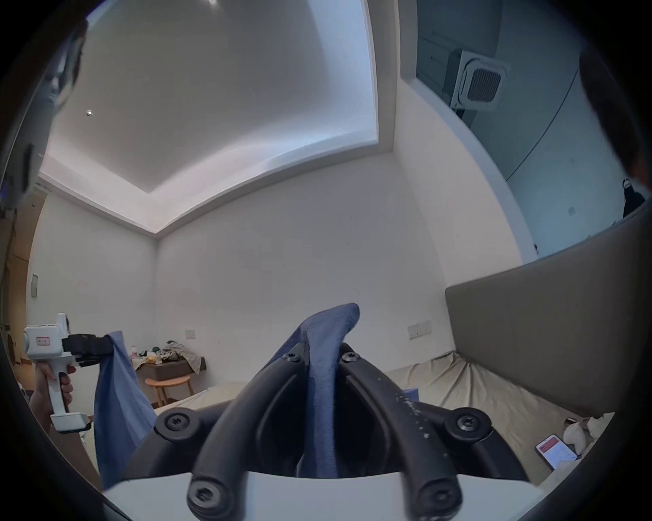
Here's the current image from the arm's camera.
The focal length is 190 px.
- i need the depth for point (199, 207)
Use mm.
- The estimated depth of point (199, 207) from the camera is 1854 mm.
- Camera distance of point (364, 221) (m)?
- The depth of point (364, 221) is 1.541 m.
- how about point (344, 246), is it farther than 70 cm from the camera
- Yes
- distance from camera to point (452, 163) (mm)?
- Measured from the camera, point (452, 163) is 802 mm away.
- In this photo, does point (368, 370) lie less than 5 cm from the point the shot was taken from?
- No
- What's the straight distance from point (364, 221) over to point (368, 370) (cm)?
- The segment joining point (364, 221) and point (368, 370) has a length of 154.1 cm.
